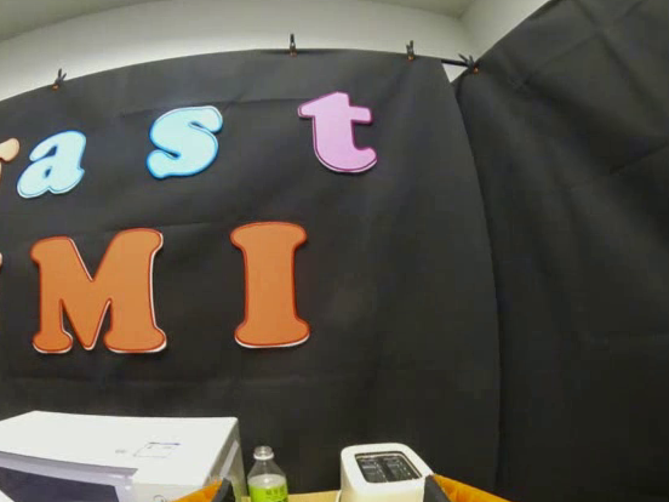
1. Depth estimate for the small green-labelled bottle at 268,496, please. Round it. Say it as you would aloud.
forty-seven centimetres
2. What's the camera depth reading for the white toaster at 382,500? Round it. Say it as you would aloud.
forty centimetres
3. Report the point-to-point distance between the small green-labelled bottle at 268,496 and the spot at 153,222. Round it. Say it as you would aloud.
seventy centimetres
